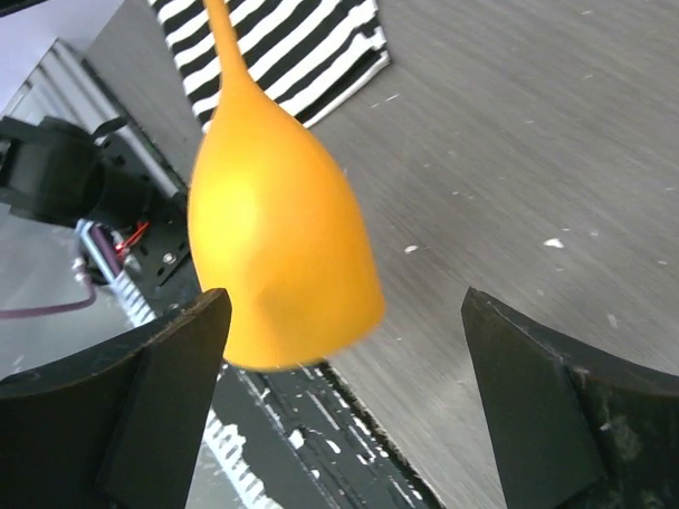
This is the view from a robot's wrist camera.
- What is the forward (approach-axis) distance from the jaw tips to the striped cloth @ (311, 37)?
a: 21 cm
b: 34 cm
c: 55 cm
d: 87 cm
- b
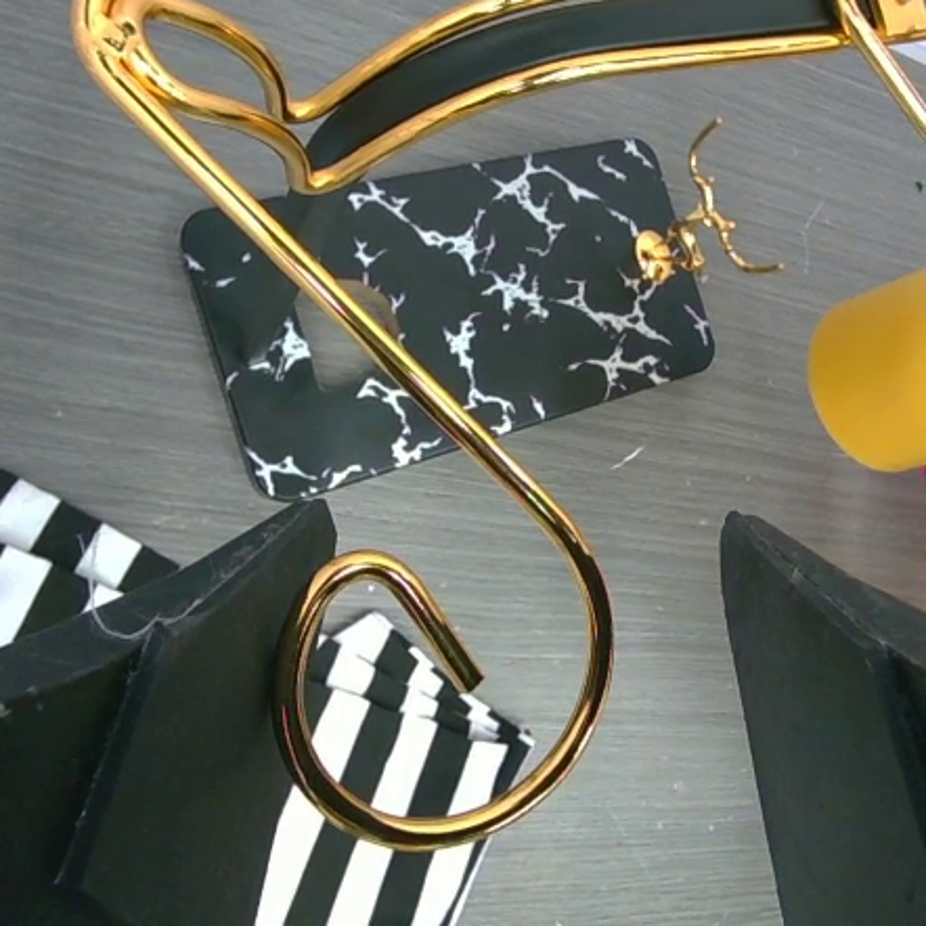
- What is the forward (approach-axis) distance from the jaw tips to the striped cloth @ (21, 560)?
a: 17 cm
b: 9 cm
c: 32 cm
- b
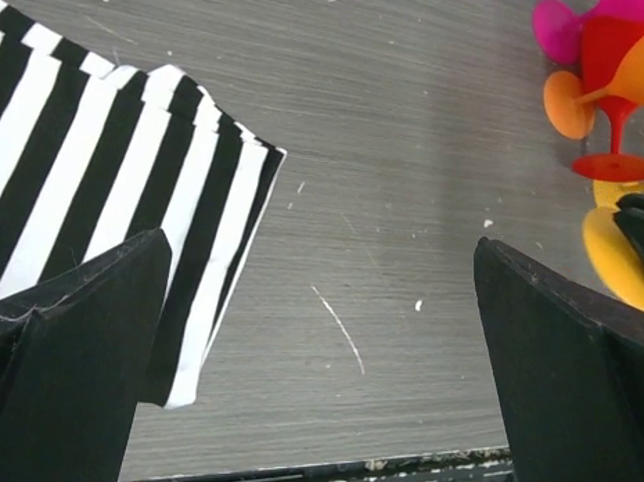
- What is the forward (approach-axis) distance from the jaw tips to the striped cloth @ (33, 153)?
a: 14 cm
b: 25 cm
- a
